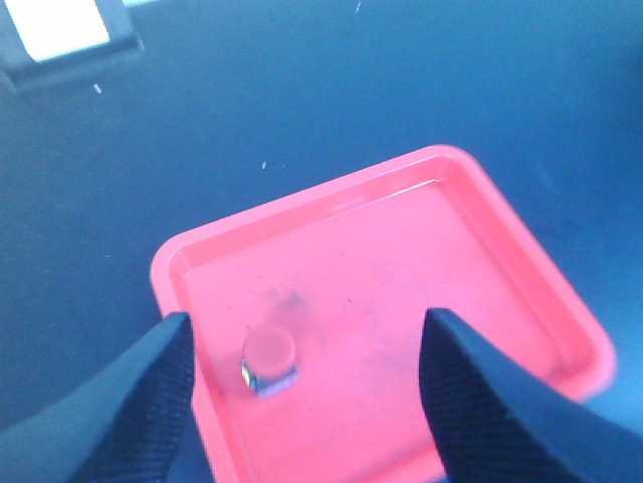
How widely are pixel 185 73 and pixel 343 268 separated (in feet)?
1.022

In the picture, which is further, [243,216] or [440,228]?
[440,228]

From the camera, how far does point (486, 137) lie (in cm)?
56.7

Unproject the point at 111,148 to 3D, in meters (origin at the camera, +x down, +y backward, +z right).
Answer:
(-0.077, -0.536, -0.215)

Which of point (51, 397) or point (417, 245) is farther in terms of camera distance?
point (417, 245)

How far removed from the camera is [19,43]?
0.555 metres

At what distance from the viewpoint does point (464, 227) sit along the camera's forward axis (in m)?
0.500

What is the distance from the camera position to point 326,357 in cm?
42.5

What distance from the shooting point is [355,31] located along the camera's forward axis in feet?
2.133

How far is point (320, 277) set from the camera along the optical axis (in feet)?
1.523

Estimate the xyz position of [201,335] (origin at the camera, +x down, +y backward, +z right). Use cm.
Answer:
(9.9, -43.0, -9.5)

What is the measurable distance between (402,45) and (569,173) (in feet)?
0.838

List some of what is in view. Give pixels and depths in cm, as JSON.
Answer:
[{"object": "upright red switch", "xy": [269, 359], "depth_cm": 34.9}]

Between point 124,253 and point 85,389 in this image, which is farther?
point 124,253

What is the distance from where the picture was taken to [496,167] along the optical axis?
545 millimetres

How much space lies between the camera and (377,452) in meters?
0.390

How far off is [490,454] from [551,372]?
39.7 centimetres

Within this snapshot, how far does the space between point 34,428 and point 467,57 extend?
653 millimetres
